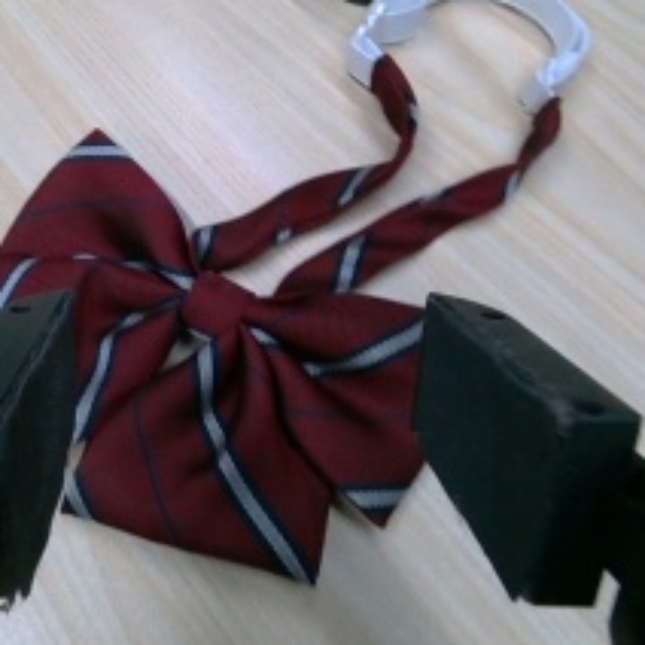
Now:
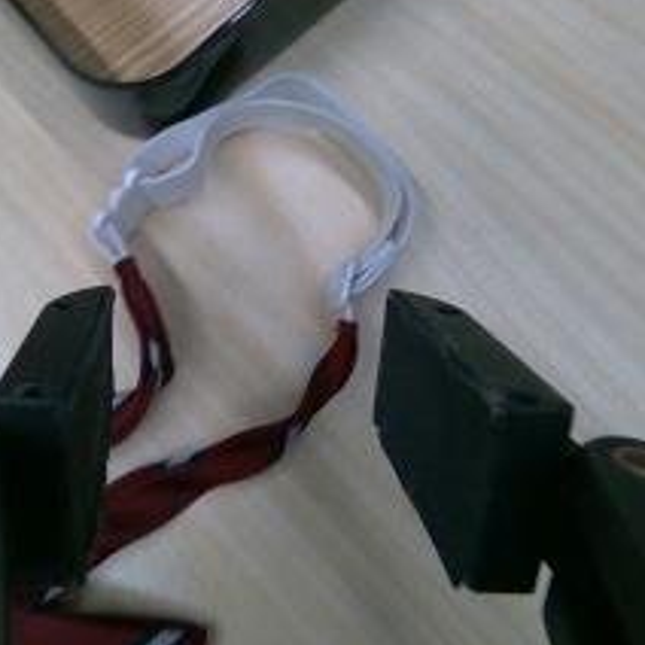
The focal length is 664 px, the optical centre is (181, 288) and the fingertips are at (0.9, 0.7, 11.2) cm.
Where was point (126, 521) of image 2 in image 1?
[390, 245]
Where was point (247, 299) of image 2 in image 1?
[459, 107]
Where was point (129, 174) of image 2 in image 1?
[379, 7]
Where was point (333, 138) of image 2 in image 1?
[513, 5]
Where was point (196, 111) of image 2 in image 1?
out of view
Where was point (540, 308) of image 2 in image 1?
out of view
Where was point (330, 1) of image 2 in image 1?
out of view
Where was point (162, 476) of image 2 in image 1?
[418, 210]
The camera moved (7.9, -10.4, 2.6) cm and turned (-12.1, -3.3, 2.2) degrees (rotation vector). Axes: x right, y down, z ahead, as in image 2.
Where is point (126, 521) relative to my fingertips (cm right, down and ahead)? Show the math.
Match in image 1: (390, 245)
Lens distortion: small
Without the rotation = (390, 245) rotated by (12.1, 3.3, -2.2) degrees = (437, 88)
Shift in y = 88 - 521 = -433 px
Pixels from centre = 88 - 288 = -200 px
Depth = (focal length * move down - pixels from centre * move ahead) / shift = (664 * (-10.4) - (-200) * 2.6) / (-433) = (-6905.6 - (-520)) / (-433) = -6385.6 / (-433) = 14.7 cm
Right of the camera = (x - centre x) * depth / focal length = (126 - 181) * 14.7 / 664 = -1.2 cm
Down from the camera = (y - centre y) * depth / focal length = (521 - 288) * 14.7 / 664 = 5.2 cm
From the fingertips = (right, down, depth) - fingertips = (-1.2, 5.2, 14.7) - (0.9, 0.7, 11.2) = (-2.1, 4.5, 3.5) cm
Is that point where the fingertips would close? no
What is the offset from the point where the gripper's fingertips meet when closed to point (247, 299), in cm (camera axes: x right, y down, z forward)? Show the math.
Match in image 1: (459, 107)
Lens distortion: small
Without the rotation = (459, 107) rotated by (12.1, 3.3, -2.2) degrees = (522, -76)
Shift in y = -76 - 299 = -375 px
Pixels from centre = -76 - 288 = -364 px
Depth = (focal length * move down - pixels from centre * move ahead) / shift = (664 * (-10.4) - (-364) * 2.6) / (-375) = (-6905.6 - (-946.4)) / (-375) = -5959.2 / (-375) = 15.9 cm
Right of the camera = (x - centre x) * depth / focal length = (247 - 181) * 15.9 / 664 = 1.6 cm
Down from the camera = (y - centre y) * depth / focal length = (299 - 288) * 15.9 / 664 = 0.3 cm
From the fingertips = (right, down, depth) - fingertips = (1.6, 0.3, 15.9) - (0.9, 0.7, 11.2) = (0.7, -0.4, 4.7) cm
Is that point where the fingertips would close? no
